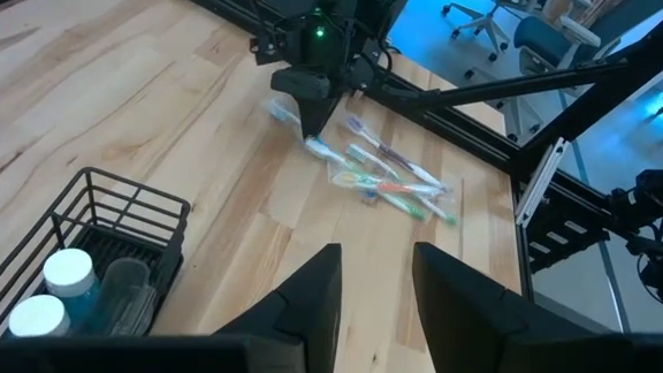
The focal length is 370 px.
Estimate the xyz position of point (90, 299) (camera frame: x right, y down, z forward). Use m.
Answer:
(-0.145, 0.069, 0.229)

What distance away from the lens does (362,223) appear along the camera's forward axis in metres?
0.453

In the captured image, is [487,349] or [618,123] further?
[618,123]

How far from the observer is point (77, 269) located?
0.220 m

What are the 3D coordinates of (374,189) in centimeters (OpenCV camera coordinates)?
(5.7, 0.4, 49.0)

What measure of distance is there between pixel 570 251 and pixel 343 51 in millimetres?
621

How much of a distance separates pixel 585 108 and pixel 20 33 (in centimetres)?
72.4

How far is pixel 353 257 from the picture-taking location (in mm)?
420

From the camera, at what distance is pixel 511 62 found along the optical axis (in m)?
3.254

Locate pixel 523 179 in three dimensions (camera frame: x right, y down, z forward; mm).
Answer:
(336, -13, 637)

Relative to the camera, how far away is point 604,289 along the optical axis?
198.5cm

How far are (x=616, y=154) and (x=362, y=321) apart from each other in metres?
3.704

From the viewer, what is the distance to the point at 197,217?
0.376 meters

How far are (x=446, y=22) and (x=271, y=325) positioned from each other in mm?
3646

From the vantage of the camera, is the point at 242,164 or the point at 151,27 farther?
the point at 151,27

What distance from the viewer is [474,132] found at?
26.08 inches

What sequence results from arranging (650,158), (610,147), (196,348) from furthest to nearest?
(650,158), (610,147), (196,348)

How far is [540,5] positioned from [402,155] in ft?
9.850

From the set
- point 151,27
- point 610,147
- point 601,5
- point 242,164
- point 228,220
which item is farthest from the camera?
point 610,147

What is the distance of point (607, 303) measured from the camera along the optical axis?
191.8 centimetres

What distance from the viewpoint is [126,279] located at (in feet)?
0.802

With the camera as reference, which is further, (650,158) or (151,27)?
(650,158)

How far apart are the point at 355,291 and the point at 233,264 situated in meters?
0.130
